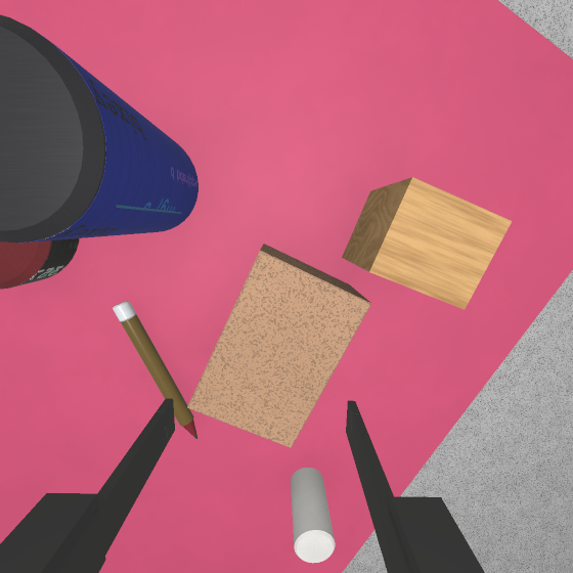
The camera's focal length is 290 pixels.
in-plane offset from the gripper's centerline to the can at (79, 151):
52 millimeters left / 102 millimeters up
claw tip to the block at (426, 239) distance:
120 millimeters
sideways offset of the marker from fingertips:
89 millimeters left
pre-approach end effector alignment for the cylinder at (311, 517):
30 millimeters right / 130 millimeters down
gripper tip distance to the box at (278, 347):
52 millimeters
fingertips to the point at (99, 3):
105 millimeters left / 218 millimeters up / 98 millimeters forward
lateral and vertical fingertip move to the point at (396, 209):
69 millimeters right / 90 millimeters up
